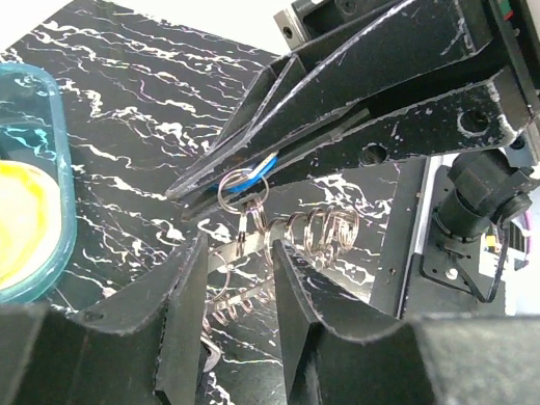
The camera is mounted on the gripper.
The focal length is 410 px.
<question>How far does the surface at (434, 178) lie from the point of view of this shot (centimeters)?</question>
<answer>Seen from the camera, the surface at (434, 178) lies at a depth of 62.0 cm.</answer>
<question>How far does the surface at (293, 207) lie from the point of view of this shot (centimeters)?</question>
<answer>The distance from the camera to the surface at (293, 207) is 56.1 cm.</answer>
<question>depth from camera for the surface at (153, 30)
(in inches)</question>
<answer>Relative to the camera, the surface at (153, 30) sits at a depth of 29.8 in.</answer>
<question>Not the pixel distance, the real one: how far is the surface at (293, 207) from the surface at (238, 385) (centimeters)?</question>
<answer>The Euclidean distance from the surface at (293, 207) to the surface at (238, 385) measures 24.0 cm.</answer>
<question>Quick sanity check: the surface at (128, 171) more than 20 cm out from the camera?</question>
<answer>Yes.</answer>
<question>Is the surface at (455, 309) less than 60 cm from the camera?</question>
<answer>Yes.</answer>
